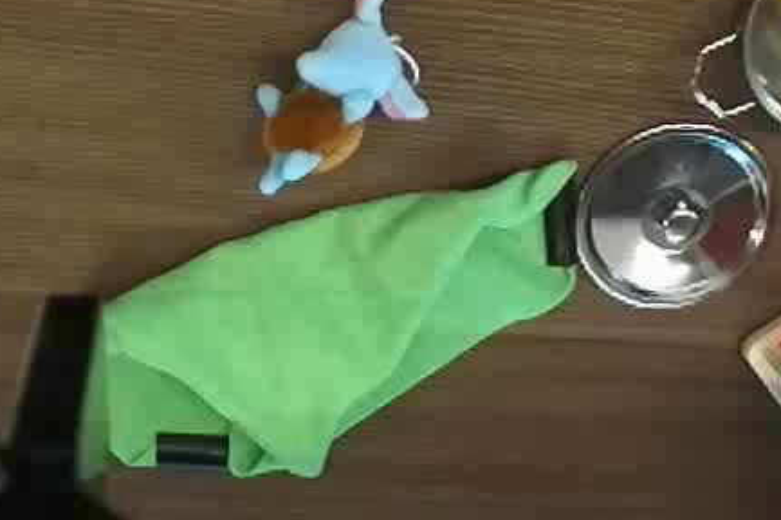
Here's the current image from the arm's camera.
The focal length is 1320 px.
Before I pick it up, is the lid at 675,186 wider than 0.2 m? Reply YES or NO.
NO

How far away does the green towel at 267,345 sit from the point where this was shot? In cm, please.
66.8 cm

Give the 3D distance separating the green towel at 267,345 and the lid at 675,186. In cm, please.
21.7 cm

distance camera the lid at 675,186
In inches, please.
25.8 in

